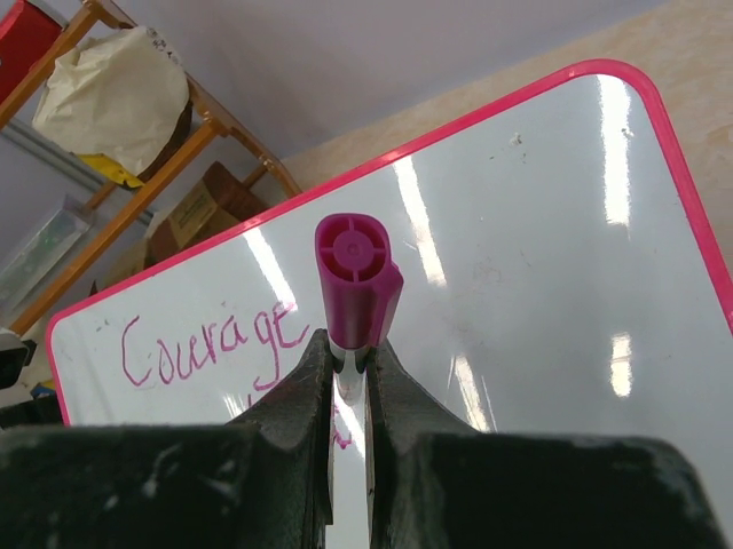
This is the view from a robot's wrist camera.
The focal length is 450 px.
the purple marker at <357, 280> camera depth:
7.2 cm
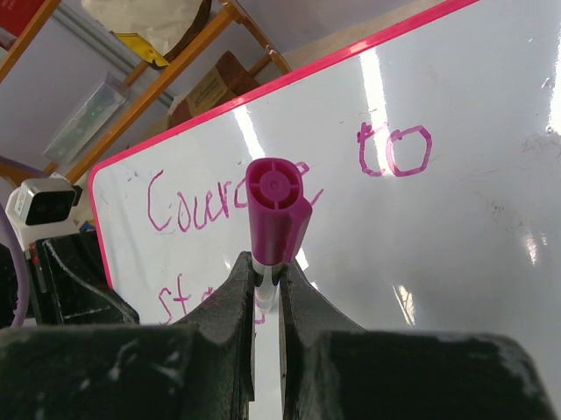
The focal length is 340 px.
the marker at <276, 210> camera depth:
7.1 cm
